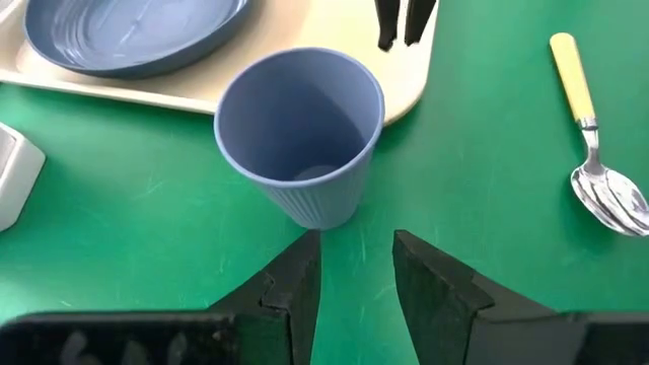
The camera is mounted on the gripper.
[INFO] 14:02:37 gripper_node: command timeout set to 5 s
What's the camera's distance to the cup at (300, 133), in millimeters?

225 mm

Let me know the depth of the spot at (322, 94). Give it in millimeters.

201 mm

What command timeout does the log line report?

5 s

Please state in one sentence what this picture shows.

The picture shows a blue cup on a green surface in front of dark gripper fingers, with a cream tray holding a blue dish behind it and a yellow-handled utensil to the right.

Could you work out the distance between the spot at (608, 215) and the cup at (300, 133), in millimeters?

211 mm

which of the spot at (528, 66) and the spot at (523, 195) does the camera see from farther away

the spot at (528, 66)

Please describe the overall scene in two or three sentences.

Tableware is arranged on a green surface, including a ribbed blue cup near the centre and a silver utensil with a yellow handle on the right. A cream tray with a blue dish is partly visible at the top, and a white object is cut off at the left edge. Dark gripper fingers extend into view from the bottom, and another pair of dark tips appears at the top.

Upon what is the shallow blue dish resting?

A cream-coloured tray

